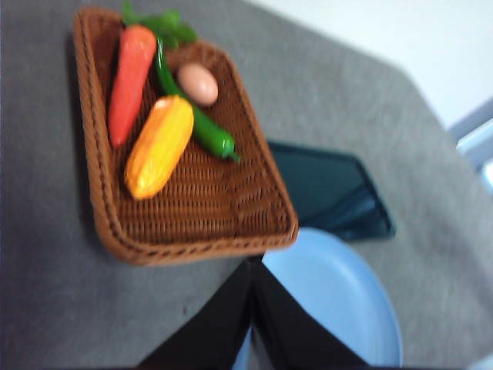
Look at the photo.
> Jaw opening for the corn?
Roughly 4.5 cm.
> How far from the camera would you say the basket is?
Close to 36.3 cm.
> In this picture, how far from the camera is the carrot?
About 36.5 cm.
> How long would the carrot be if I held it up to a ruler?
around 13.1 cm
